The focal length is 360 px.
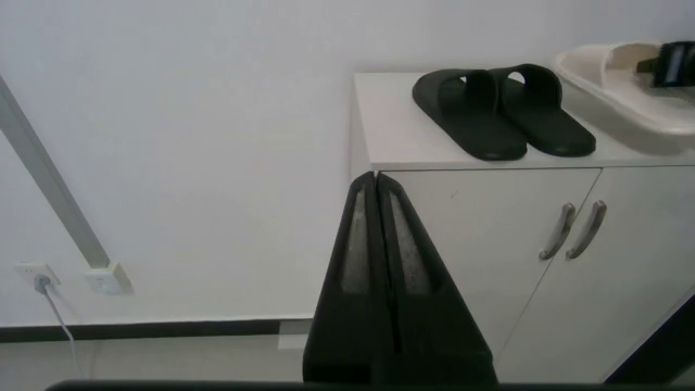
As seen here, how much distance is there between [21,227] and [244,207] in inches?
18.48

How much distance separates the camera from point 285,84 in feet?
1.933

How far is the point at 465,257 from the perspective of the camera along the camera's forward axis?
1.496 ft

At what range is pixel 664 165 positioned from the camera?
1.295 feet

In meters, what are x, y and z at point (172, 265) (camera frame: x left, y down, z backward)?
(0.403, 0.153, -0.822)

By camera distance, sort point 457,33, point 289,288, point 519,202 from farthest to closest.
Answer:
point 289,288, point 457,33, point 519,202

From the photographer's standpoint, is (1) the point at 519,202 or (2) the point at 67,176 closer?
(1) the point at 519,202

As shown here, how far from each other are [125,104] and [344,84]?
371mm

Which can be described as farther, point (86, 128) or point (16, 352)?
point (16, 352)

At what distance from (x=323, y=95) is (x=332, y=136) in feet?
0.257

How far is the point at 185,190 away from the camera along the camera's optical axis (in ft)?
2.295

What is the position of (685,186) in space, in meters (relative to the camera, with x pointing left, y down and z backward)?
(-0.410, -0.017, -0.415)

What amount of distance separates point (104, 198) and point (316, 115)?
45.8cm

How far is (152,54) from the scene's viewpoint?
54.7cm

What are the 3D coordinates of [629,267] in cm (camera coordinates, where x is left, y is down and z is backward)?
(-41.4, 9.8, -50.2)

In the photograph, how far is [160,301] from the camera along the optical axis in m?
0.898

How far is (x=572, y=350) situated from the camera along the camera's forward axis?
2.135ft

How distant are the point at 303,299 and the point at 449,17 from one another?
28.51 inches

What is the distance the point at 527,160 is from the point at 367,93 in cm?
23.0

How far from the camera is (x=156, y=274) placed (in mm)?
836

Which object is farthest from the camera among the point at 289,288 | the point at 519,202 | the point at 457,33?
the point at 289,288

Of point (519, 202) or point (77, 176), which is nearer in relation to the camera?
point (519, 202)

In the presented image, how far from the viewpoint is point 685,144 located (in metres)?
0.412
